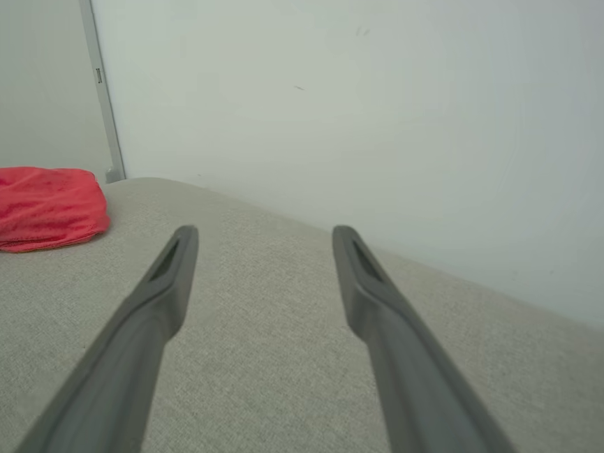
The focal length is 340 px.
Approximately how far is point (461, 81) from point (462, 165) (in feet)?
0.374

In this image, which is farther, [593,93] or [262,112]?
[262,112]

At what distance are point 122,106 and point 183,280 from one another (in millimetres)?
973

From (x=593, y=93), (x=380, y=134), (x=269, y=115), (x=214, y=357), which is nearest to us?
(x=214, y=357)

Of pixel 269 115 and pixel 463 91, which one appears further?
pixel 269 115

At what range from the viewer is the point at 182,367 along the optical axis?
0.257 m

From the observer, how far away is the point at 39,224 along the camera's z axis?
37.6 centimetres

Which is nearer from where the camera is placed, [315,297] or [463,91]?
[315,297]

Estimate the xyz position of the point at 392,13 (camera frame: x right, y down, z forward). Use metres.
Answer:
(0.124, -0.295, 0.474)

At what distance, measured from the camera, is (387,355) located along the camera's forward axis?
7.2 centimetres

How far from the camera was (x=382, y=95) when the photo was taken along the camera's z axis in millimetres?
523

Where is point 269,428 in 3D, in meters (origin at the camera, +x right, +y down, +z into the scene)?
(-0.021, 0.134, 0.226)

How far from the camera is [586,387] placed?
0.283m

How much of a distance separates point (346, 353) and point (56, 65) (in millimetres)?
925

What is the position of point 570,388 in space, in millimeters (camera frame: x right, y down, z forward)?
(207, 125, 280)

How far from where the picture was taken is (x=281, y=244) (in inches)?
17.03

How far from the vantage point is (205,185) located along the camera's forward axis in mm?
810

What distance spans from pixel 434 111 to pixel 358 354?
1.204ft

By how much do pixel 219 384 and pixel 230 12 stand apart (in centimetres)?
62.3

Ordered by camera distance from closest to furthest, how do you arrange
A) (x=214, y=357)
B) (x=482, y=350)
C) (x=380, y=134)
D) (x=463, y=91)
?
(x=214, y=357)
(x=482, y=350)
(x=463, y=91)
(x=380, y=134)

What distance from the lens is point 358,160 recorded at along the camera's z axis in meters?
0.582

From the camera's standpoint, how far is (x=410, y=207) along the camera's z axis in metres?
0.567

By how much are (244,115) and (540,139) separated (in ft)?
1.578
